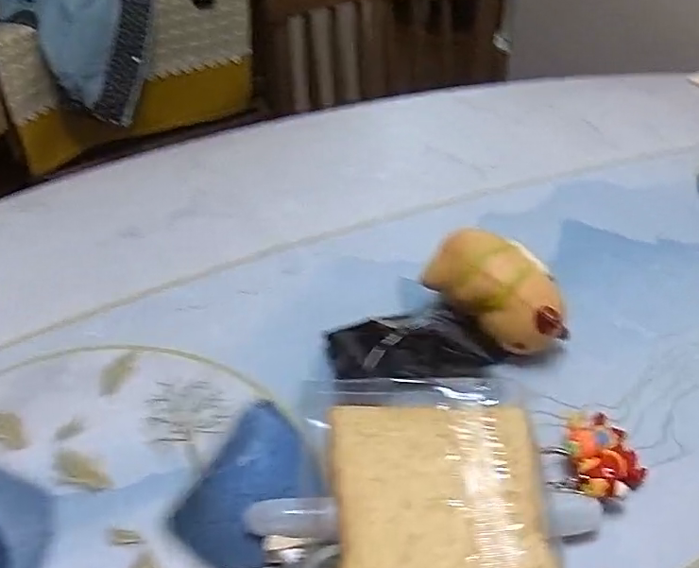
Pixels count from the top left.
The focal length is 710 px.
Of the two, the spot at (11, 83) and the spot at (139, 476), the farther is the spot at (11, 83).
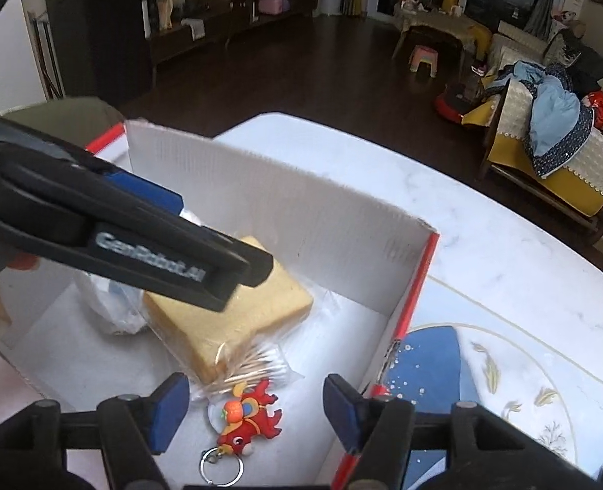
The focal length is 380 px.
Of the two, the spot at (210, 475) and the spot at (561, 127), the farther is the spot at (561, 127).
